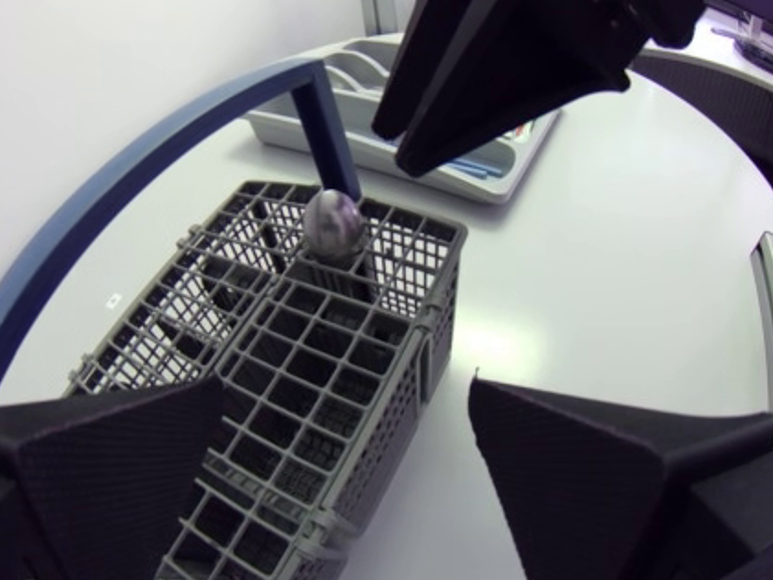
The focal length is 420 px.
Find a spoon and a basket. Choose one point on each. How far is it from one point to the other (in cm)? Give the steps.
Spoon: at (335, 221), depth ≈ 19.0 cm
Basket: at (278, 388), depth ≈ 17.0 cm
Difference in the image plane ≈ 7.7 cm
Depth difference = 19.0 - 17.0 = 2.0 cm
Distance = sqrt(difference in the image plane^2 + depth difference^2) = sqrt(7.7^2 + 2.0^2) = 8.0 cm
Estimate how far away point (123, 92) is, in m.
0.572
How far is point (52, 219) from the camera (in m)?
0.094
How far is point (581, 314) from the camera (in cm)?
29.3
